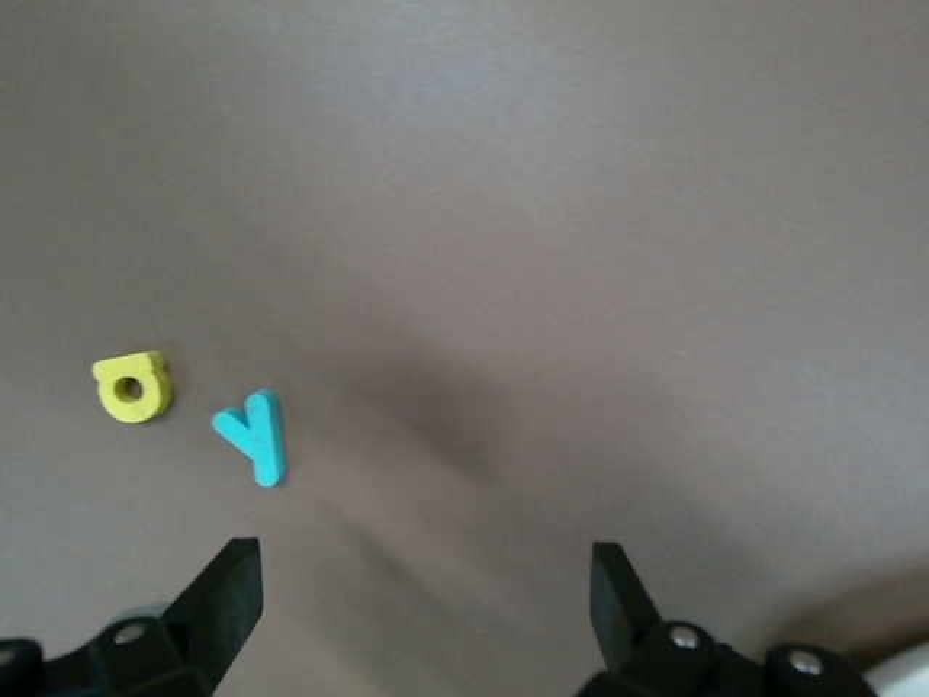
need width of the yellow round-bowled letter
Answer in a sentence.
To fit around the yellow round-bowled letter, the fingers should spread 2.6 centimetres.

